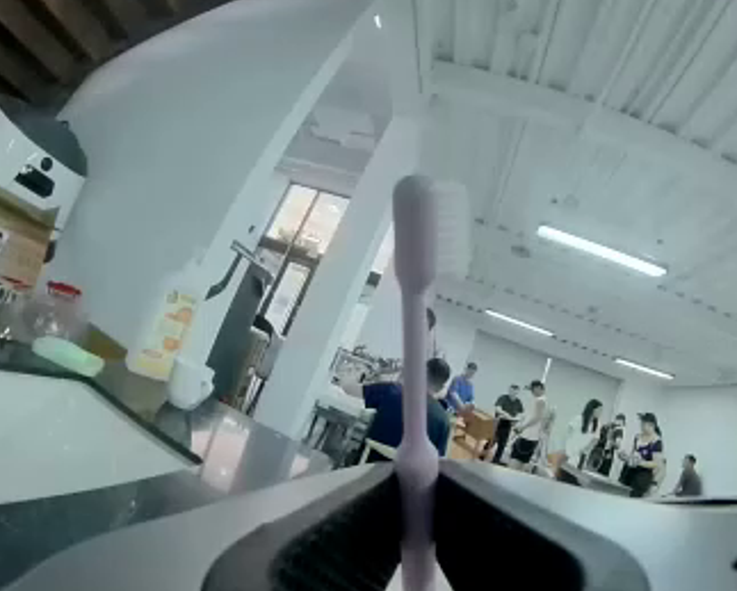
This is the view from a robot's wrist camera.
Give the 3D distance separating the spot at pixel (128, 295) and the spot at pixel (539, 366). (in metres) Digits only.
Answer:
3.956
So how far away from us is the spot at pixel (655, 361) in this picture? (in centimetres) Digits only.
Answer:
329.9
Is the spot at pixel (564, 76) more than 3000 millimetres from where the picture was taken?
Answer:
nope
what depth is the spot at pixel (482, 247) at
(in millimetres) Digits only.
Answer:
3562
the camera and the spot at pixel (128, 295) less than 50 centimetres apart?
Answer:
nope
